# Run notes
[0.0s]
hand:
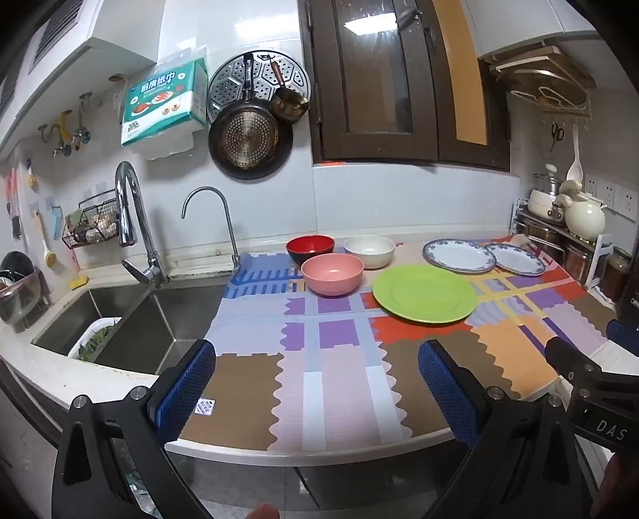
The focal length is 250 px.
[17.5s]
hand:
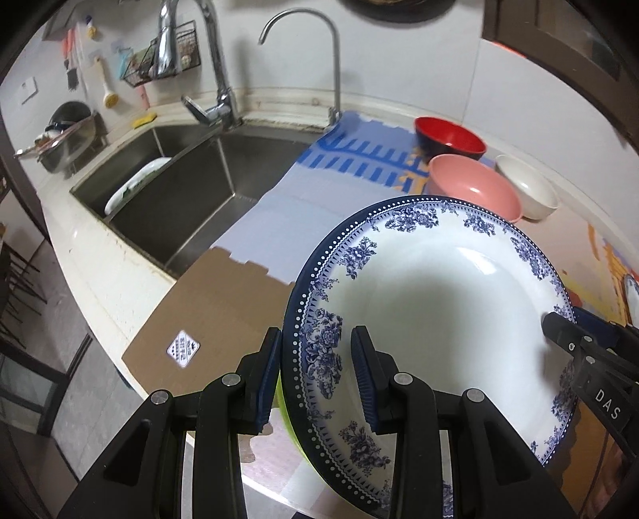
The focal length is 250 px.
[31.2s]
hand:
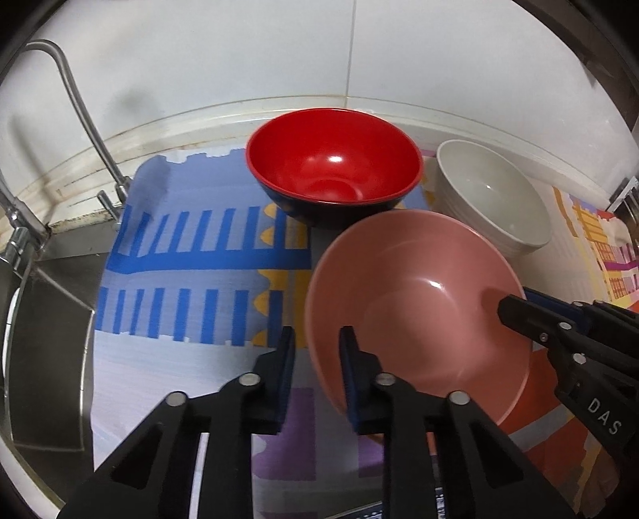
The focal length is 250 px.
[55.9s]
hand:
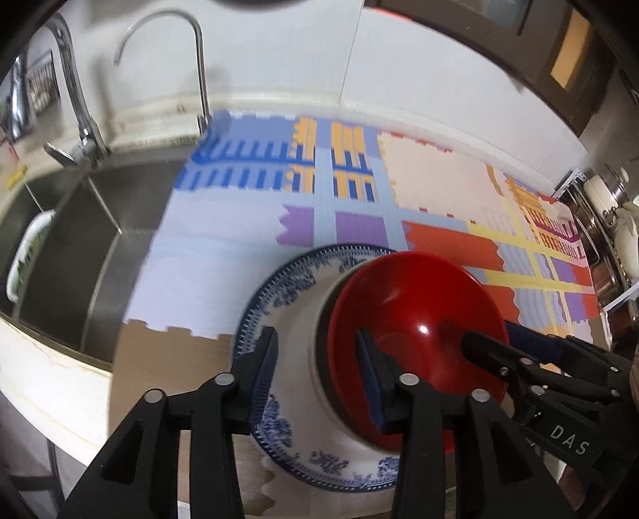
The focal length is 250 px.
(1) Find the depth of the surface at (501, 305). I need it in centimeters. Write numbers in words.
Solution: Twenty-five centimetres
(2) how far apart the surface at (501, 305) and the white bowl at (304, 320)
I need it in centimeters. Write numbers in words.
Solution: Twenty-six centimetres
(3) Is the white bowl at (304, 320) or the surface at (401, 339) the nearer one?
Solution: The surface at (401, 339)
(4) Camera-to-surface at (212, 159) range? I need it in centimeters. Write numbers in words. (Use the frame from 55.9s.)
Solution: Thirty-one centimetres
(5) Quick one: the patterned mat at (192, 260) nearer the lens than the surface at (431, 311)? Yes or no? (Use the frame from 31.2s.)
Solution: No
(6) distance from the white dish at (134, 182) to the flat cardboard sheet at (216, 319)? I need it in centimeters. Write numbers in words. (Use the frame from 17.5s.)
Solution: Seventy-one centimetres
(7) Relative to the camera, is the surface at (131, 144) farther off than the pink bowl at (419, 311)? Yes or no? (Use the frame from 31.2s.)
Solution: Yes
